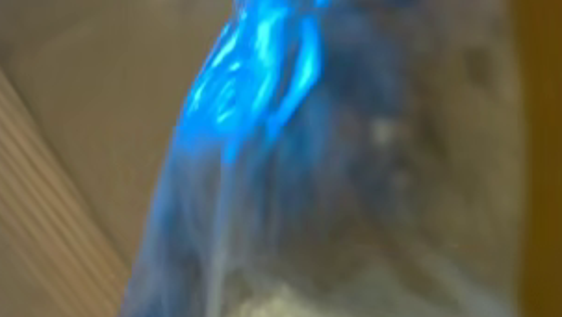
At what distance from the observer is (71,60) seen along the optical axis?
34.6 cm

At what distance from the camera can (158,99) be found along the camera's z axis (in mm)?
349

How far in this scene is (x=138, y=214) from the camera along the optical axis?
40.3 centimetres

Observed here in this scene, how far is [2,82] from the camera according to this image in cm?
34.6

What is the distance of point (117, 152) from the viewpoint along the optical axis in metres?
0.378

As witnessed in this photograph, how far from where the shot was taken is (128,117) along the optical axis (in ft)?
1.183

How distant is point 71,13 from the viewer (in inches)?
13.01

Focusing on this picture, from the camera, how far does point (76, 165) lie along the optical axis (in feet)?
1.254

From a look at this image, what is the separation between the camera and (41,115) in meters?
0.366
